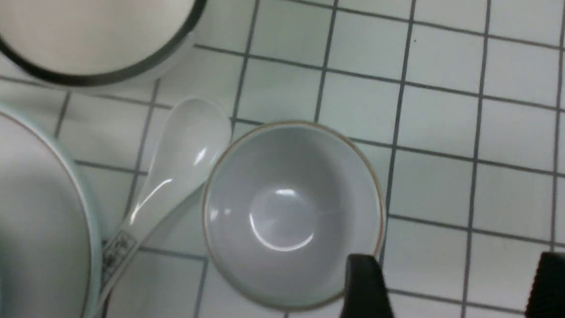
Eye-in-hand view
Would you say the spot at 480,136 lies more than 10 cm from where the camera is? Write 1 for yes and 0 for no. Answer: 1
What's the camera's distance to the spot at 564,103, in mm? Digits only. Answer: 247
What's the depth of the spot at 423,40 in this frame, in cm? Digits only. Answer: 25.4
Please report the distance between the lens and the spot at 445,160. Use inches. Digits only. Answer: 9.5
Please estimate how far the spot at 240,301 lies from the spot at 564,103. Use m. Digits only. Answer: 0.209
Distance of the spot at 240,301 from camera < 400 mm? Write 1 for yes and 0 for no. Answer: 1
